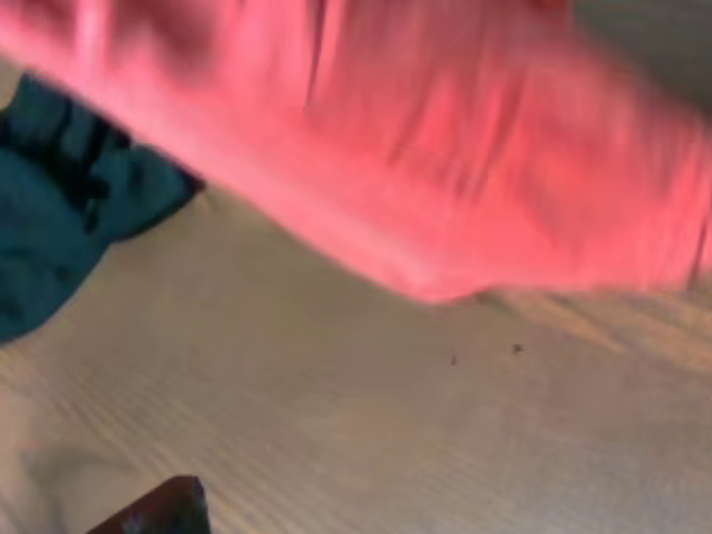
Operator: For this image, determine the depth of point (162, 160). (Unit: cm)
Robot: 62.3 cm
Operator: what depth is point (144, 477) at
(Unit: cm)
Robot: 51.6 cm
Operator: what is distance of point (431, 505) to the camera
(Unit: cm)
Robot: 38.9 cm
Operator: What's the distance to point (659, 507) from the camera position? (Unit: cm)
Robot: 32.1 cm
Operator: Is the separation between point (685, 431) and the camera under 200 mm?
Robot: No
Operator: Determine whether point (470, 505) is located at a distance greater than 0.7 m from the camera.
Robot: No
